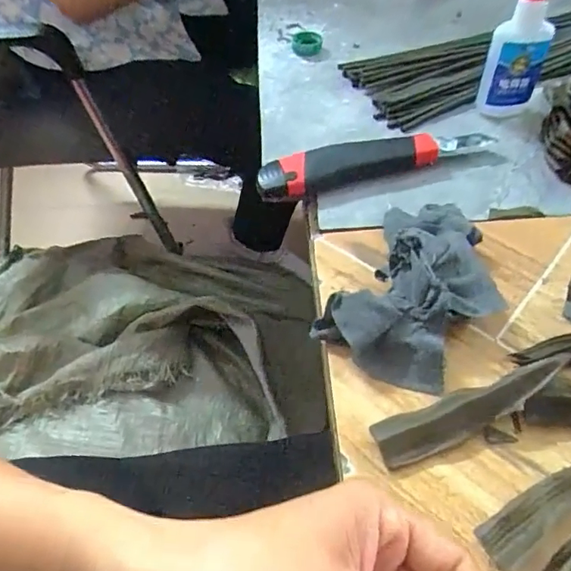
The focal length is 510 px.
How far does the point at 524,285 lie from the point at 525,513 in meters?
0.143

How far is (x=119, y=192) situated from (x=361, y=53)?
105.0 centimetres

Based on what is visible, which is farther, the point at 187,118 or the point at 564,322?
the point at 187,118

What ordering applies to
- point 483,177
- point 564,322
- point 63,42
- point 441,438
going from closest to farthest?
point 441,438, point 564,322, point 483,177, point 63,42

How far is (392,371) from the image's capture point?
11.24 inches

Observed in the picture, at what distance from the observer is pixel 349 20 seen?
54.7 centimetres

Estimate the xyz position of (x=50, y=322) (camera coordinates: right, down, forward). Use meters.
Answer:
(-0.421, 0.066, 0.911)

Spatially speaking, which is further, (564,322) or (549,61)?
(549,61)

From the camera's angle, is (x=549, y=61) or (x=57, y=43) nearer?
(x=549, y=61)

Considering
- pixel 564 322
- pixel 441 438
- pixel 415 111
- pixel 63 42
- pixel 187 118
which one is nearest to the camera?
pixel 441 438

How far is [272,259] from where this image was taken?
110.7 cm

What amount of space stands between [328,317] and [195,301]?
1.900 feet

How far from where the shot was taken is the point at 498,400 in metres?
0.262

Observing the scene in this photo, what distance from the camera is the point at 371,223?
36.5 centimetres

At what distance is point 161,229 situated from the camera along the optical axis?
1.013 m

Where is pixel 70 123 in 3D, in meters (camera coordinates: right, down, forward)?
(-0.345, -0.259, 0.815)

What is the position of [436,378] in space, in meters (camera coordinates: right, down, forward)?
(0.084, 0.051, 0.282)

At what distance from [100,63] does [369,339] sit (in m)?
0.664

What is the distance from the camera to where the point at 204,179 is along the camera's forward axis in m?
1.376

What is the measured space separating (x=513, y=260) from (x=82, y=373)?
26.78 inches

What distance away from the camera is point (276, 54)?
0.516 m

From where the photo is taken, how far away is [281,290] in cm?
95.2

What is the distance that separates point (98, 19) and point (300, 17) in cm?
32.4
